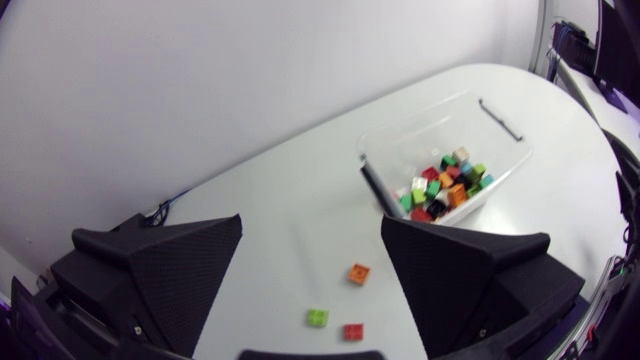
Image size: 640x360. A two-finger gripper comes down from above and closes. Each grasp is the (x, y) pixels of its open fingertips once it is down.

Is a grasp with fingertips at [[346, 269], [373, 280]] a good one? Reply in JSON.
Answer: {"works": true}

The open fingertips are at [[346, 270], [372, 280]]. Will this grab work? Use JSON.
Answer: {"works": true}

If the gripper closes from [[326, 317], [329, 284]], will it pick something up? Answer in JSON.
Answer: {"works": false, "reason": "finger_hits_object"}

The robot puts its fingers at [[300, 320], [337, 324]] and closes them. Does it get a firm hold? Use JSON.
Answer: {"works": true}

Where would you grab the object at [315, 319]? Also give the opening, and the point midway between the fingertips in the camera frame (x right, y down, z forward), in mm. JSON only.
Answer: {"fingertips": [[305, 315], [332, 319]], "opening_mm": 52, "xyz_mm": [15, 279, 342]}

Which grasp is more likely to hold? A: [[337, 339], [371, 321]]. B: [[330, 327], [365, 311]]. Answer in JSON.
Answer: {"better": "A", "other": "slips"}

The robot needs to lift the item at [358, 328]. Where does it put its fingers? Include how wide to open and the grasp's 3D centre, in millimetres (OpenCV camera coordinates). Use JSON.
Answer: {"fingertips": [[339, 332], [369, 330]], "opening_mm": 53, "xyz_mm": [75, 293, 309]}

